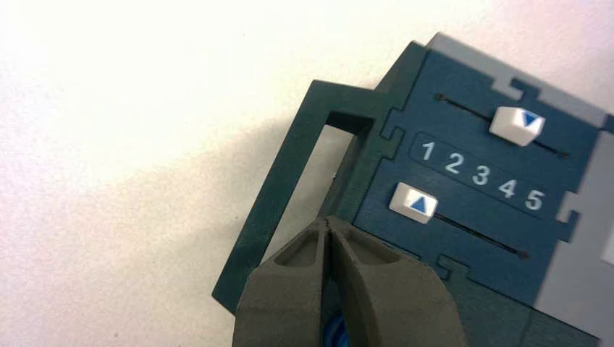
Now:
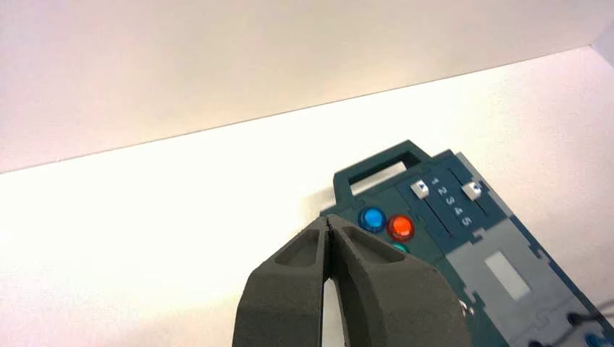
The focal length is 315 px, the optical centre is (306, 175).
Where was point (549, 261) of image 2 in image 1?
out of view
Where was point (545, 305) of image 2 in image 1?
out of view
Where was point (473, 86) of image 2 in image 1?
out of view
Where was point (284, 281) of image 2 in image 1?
on the gripper
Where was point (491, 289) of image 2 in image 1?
out of view
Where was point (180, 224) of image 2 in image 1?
[44, 77]
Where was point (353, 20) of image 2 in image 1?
out of view
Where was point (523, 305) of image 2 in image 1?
out of view
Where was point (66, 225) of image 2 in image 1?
out of view
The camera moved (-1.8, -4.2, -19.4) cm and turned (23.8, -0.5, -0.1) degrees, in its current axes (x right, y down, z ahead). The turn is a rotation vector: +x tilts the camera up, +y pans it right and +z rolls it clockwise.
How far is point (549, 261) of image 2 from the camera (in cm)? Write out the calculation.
Match in image 1: out of view, so can't triangulate
Estimated depth ≈ 34.7 cm
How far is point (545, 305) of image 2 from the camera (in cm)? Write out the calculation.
Match in image 1: out of view, so can't triangulate
Estimated depth ≈ 32.5 cm
